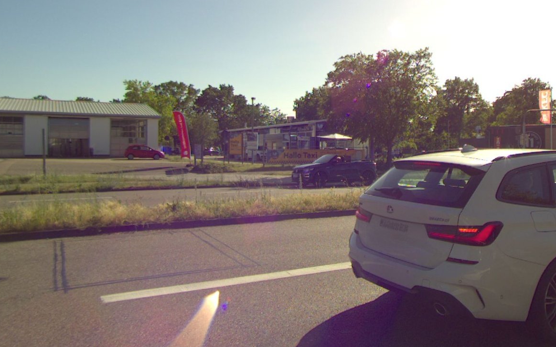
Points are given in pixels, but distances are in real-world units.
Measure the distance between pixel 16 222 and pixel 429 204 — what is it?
6841mm

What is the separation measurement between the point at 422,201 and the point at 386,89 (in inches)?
1174

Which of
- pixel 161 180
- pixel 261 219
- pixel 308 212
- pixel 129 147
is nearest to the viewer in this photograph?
pixel 261 219

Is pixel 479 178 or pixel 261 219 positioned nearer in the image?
pixel 479 178

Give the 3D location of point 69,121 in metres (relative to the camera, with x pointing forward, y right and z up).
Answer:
(53.15, -22.28, 5.51)

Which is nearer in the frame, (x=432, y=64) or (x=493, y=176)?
(x=493, y=176)

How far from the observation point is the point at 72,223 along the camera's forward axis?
7979 mm

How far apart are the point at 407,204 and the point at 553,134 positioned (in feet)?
263

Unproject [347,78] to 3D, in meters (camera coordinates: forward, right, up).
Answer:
(31.21, 4.71, 6.17)

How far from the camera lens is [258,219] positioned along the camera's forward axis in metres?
9.08

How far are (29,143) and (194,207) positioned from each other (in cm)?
4890

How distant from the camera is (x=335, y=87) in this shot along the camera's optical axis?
30.7m

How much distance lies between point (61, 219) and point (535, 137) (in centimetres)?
7846

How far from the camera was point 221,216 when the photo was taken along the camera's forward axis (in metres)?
9.01

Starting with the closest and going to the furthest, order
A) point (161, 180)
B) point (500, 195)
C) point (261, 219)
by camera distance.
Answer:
point (500, 195), point (261, 219), point (161, 180)

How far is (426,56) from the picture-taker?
3194 cm

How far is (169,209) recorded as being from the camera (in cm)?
894

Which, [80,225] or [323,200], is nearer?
[80,225]

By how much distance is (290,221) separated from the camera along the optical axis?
905cm

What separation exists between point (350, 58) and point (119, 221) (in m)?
25.6

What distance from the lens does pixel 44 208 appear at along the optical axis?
8341mm

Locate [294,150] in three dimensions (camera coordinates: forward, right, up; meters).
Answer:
(34.93, 1.30, 1.69)

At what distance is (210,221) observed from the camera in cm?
884
